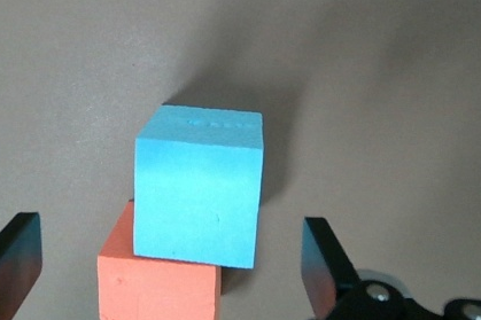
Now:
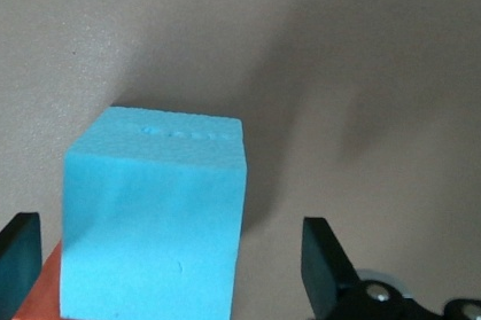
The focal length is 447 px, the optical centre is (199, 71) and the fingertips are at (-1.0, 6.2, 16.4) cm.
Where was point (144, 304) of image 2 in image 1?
[192, 245]
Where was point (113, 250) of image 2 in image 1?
[170, 206]
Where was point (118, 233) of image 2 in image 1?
[173, 194]
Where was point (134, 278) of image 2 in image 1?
[185, 226]
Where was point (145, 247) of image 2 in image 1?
[192, 204]
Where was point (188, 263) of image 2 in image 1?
[224, 215]
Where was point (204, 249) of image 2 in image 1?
[235, 205]
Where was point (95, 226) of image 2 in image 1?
[157, 189]
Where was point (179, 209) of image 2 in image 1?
[216, 176]
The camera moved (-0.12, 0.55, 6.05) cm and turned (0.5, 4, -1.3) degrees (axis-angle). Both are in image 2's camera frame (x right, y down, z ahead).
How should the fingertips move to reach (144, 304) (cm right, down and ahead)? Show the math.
Same point in image 1: (192, 245)
Lens distortion: small
Corrected for the turn = (192, 245) rotated by (-0.5, -4, 1.3) degrees = (157, 250)
Disparity in y = 250 - 304 = -54 px
Pixels from centre = 250 - 71 = 179 px
Depth = (focal length * move down - pixels from centre * move ahead) / disparity = (447 * 0.55 - 179 * 6.05) / (-54) = (245.85 - 1082.95) / (-54) = -837.1 / (-54) = 15.5 cm
Right of the camera = (x - centre x) * depth / focal length = (144 - 199) * 15.5 / 447 = -1.9 cm
Down from the camera = (y - centre y) * depth / focal length = (304 - 71) * 15.5 / 447 = 8.1 cm
Offset = (right, down, depth) - fingertips = (-1.9, 8.1, 15.5) - (-1.0, 6.2, 16.4) = (-0.9, 1.9, -0.9) cm
Would closing now pinch that exact spot? maybe
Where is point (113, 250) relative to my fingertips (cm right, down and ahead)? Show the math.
Same point in image 1: (170, 206)
Lens distortion: small
Corrected for the turn = (170, 206) rotated by (-0.5, -4, 1.3) degrees = (135, 210)
Disparity in y = 210 - 250 = -40 px
Pixels from centre = 210 - 71 = 139 px
Depth = (focal length * move down - pixels from centre * move ahead) / disparity = (447 * 0.55 - 139 * 6.05) / (-40) = (245.85 - 840.95) / (-40) = -595.1 / (-40) = 14.9 cm
Right of the camera = (x - centre x) * depth / focal length = (113 - 199) * 14.9 / 447 = -2.9 cm
Down from the camera = (y - centre y) * depth / focal length = (250 - 71) * 14.9 / 447 = 6.0 cm
Offset = (right, down, depth) - fingertips = (-2.9, 6.0, 14.9) - (-1.0, 6.2, 16.4) = (-1.9, -0.2, -1.5) cm
Would closing now pinch that exact spot? yes
